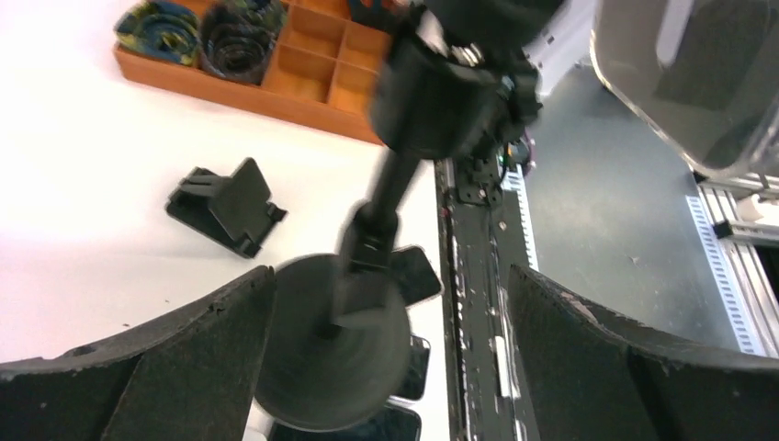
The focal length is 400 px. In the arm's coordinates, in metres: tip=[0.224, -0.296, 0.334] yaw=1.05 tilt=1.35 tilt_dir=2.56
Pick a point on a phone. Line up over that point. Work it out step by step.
Phone: at (412, 388)
Going straight down, the gripper lands at: (323, 367)
Offset right in the picture ≈ 0.099 m
Offset up in the picture ≈ -0.020 m
Picture right, in the arm's axes = (cos(yaw), sin(yaw)) = (cos(1.05), sin(1.05)) = (0.498, 0.867)
Picture up, in the arm's axes = (-sin(yaw), cos(yaw)) = (-0.867, 0.498)
Move = offset right * picture right + offset up * picture up = 0.099 * (0.498, 0.867) + (-0.020) * (-0.867, 0.498) = (0.067, 0.076) m
New position = tip + move = (0.224, -0.296) + (0.067, 0.076) = (0.291, -0.220) m
Distance to move = sqrt(0.067^2 + 0.076^2) = 0.101 m
Lined up to begin with (within 0.02 m)? 0.101 >= 0.02, so no
